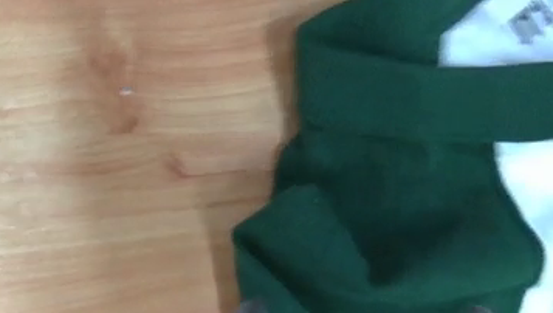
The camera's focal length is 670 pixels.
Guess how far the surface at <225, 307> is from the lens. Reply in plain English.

From where the picture was taken, the surface at <225, 307> is about 22.8 centimeters away.

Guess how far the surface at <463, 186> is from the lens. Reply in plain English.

From where the picture was taken, the surface at <463, 186> is about 22.4 centimeters away.

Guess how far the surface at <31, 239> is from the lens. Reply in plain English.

From where the picture was taken, the surface at <31, 239> is about 21.2 centimeters away.

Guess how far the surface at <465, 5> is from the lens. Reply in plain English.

From where the picture was taken, the surface at <465, 5> is about 22.7 centimeters away.

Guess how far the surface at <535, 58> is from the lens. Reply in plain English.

From where the picture was taken, the surface at <535, 58> is about 23.6 centimeters away.

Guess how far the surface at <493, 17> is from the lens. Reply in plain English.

From where the picture was taken, the surface at <493, 17> is about 23.1 centimeters away.

